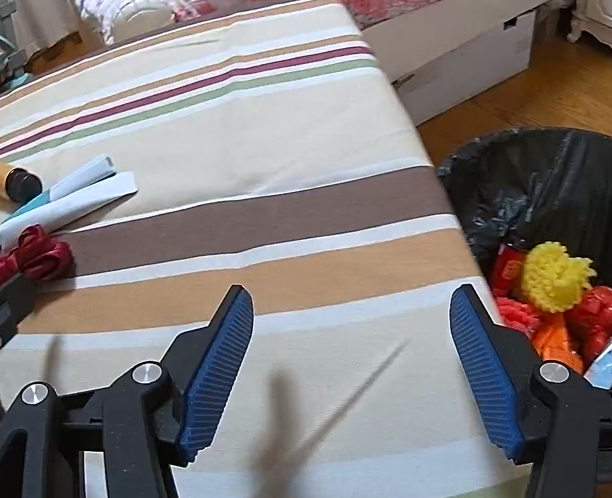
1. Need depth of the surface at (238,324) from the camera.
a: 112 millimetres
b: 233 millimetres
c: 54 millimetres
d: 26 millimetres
a: 112 millimetres
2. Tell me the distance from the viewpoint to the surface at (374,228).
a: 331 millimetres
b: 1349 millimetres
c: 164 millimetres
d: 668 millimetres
c: 164 millimetres
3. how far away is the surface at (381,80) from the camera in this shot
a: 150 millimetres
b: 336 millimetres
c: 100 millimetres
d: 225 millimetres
d: 225 millimetres
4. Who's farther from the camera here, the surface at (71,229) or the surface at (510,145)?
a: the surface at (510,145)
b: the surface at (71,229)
a: the surface at (510,145)
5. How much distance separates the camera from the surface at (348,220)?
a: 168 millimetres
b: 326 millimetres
a: 168 millimetres
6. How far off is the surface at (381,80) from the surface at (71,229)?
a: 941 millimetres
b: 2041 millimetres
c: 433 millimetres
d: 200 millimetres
d: 200 millimetres
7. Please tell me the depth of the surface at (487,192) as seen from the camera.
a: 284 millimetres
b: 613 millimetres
a: 284 millimetres
